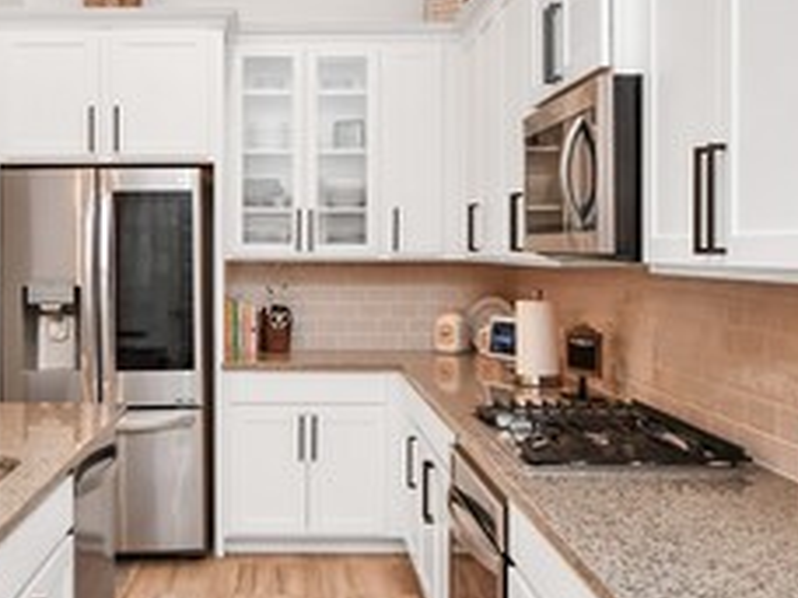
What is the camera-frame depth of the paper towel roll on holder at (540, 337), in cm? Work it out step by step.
Opposite edges: (538, 298), (537, 386)
Physical span across the view ~ 30.7 cm
Span in pixels = sqrt((538 - 537)**2 + (386 - 298)**2) = 88 px
Focal length ~ 990 px
Depth = focal length * physical span / span in pixels = 990 * 30.7 / 88 = 345.4 cm
